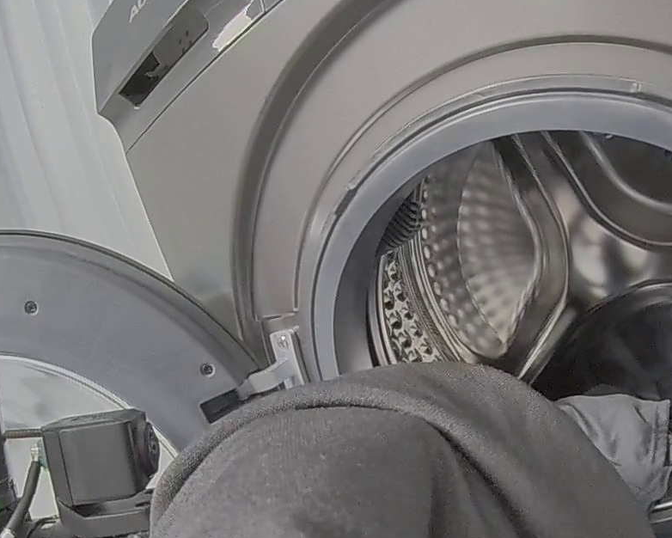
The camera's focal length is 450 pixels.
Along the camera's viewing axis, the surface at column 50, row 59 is 1.422 m out.
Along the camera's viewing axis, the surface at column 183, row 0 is 0.267 m out.
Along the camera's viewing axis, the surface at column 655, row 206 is 0.376 m out.
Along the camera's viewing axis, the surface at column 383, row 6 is 0.200 m out.
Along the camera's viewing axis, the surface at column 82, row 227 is 1.631 m out.
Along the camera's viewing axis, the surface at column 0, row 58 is 1.702 m out.
